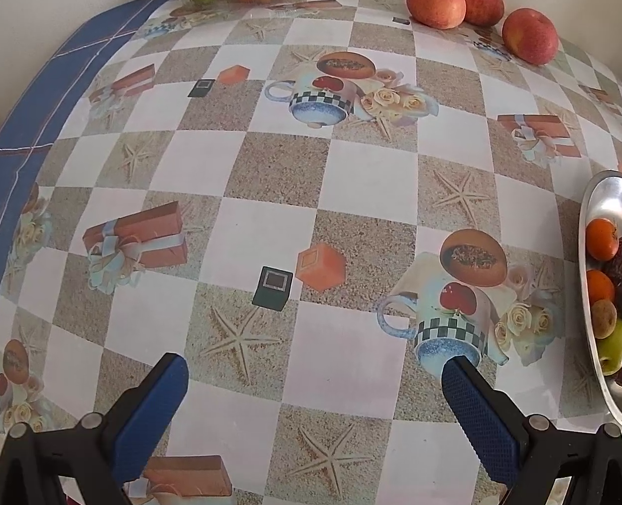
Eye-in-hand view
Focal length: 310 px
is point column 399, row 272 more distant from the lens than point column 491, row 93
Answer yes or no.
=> no
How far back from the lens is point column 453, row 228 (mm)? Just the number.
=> 188
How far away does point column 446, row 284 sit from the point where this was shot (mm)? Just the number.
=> 176
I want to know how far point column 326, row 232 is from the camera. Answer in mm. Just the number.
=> 191
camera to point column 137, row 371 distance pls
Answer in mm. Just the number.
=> 164
